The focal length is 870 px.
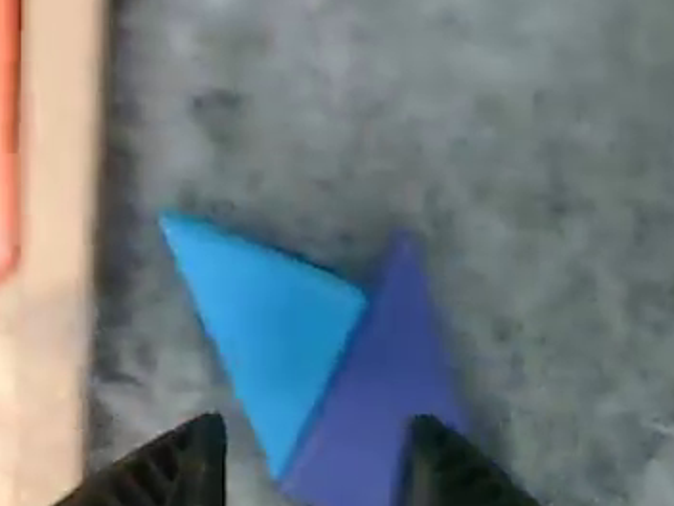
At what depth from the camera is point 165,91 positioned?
0.426ft

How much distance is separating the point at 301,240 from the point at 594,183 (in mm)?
46

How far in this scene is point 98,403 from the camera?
14.4cm

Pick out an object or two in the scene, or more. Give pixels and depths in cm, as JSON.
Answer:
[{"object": "dark blue triangle", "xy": [391, 403], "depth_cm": 14.1}, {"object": "light blue triangle", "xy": [267, 326], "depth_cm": 13.5}]

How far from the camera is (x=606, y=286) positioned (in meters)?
0.145

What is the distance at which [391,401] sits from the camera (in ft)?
0.461

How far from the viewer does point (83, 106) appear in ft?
0.397

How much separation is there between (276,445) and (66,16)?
73 millimetres

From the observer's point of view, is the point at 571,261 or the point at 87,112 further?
the point at 571,261

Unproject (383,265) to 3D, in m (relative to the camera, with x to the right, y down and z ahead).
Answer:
(0.007, 0.002, 0.139)

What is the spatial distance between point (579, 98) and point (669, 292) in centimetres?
3.6

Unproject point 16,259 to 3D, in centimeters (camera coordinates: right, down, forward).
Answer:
(-4.8, 0.1, 12.8)

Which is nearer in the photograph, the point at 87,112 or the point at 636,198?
the point at 87,112

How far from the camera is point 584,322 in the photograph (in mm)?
147

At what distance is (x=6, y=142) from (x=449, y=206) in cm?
6.7

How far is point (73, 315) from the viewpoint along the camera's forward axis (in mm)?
130

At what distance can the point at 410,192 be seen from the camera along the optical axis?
0.138m
